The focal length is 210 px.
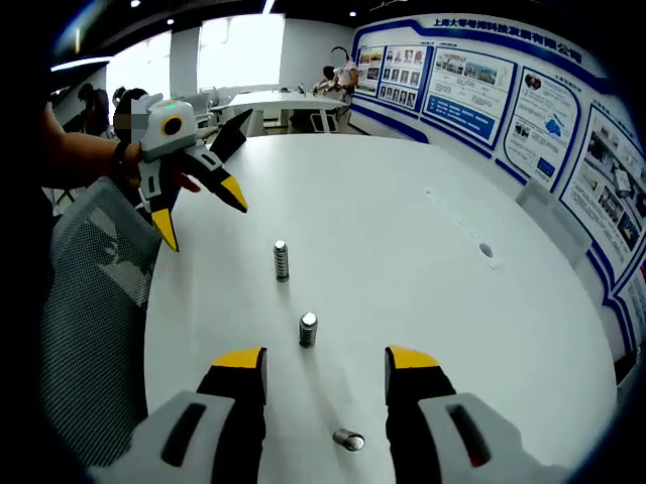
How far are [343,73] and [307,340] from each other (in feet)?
8.674

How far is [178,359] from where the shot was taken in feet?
0.544

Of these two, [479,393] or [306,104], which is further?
[306,104]

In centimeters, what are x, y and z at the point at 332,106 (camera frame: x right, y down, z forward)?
(5.5, -144.2, 179.9)

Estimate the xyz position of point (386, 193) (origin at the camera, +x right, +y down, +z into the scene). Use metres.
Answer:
(0.131, -0.126, 0.451)

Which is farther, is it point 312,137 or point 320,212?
point 312,137

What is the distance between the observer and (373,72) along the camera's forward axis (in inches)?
107.25

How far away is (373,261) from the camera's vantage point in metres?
0.301

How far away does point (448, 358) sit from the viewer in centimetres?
20.1

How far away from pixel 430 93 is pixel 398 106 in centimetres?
69.6

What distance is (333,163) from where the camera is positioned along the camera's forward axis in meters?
0.530

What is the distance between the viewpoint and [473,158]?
5.634 ft

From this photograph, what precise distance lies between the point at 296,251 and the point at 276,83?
446.5 cm

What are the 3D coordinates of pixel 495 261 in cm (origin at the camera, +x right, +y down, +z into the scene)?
(34.3, 2.5, 33.7)

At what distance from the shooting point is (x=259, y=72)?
289.0cm

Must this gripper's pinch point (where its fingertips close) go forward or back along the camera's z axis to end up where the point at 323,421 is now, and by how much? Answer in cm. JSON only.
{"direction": "forward", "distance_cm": 2.4}

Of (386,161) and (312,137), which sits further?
(312,137)

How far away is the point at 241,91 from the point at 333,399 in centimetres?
463.9

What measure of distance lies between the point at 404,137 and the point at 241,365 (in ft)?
10.770

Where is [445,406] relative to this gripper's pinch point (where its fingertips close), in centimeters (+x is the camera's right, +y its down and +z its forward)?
(3.1, -1.5, -8.3)

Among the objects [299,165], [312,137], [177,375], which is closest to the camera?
[177,375]

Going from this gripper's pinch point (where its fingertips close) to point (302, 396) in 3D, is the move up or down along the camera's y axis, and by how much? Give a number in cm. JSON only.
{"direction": "down", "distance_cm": 7.8}

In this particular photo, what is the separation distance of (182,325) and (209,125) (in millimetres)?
3923

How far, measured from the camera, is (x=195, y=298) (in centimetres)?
22.3

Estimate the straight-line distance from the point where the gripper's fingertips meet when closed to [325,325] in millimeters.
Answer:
102

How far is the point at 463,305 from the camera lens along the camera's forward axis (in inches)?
10.20

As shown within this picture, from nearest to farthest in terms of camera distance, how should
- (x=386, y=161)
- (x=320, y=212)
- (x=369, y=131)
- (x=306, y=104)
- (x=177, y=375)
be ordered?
(x=177, y=375) < (x=320, y=212) < (x=386, y=161) < (x=306, y=104) < (x=369, y=131)
